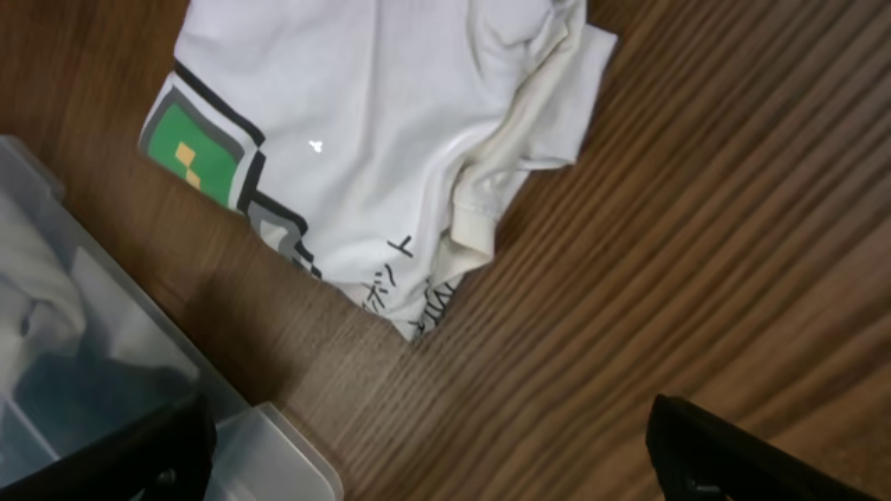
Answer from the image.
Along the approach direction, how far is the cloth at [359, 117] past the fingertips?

About 118 millimeters.

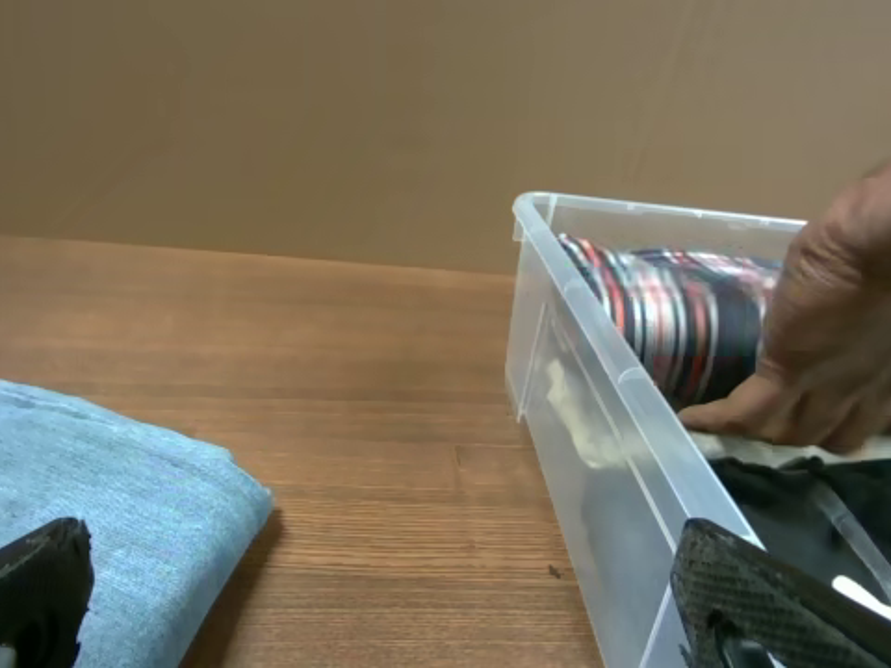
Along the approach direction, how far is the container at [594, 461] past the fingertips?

About 150 millimeters.

